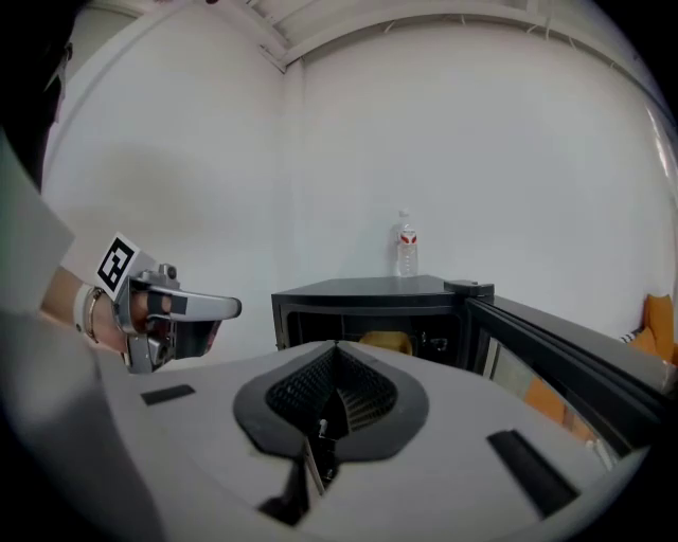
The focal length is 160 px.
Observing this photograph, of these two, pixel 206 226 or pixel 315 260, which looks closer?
pixel 206 226

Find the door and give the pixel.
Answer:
(561, 356)

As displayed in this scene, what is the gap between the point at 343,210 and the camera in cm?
63.8

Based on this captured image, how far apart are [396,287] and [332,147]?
69.3cm

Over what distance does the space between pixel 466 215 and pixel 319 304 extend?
1.886 feet

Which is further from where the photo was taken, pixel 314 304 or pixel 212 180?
pixel 212 180

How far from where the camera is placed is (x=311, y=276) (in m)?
0.701

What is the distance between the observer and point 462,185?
1.504ft

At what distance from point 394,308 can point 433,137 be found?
68.8cm

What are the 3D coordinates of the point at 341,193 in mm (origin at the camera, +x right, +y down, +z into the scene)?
(11, -308, 638)

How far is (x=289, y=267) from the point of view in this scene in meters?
0.740

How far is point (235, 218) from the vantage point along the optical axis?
1.922ft

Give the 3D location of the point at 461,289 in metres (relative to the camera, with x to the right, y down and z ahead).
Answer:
(0.181, 0.035, 0.202)

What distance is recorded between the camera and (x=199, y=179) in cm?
43.7

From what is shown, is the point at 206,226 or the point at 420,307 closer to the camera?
the point at 420,307

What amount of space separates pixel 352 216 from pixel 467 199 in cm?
44.2

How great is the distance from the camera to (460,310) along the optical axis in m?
0.208

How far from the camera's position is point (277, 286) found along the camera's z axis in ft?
2.544
